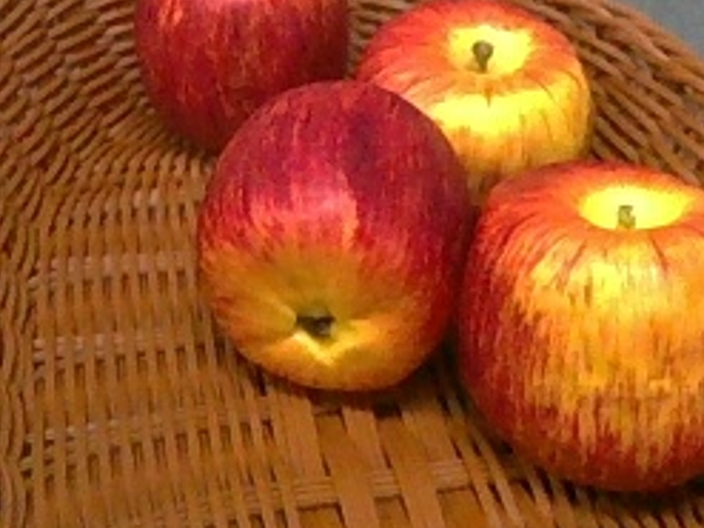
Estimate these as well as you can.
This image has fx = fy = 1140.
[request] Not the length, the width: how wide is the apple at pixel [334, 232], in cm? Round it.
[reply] ~6 centimetres
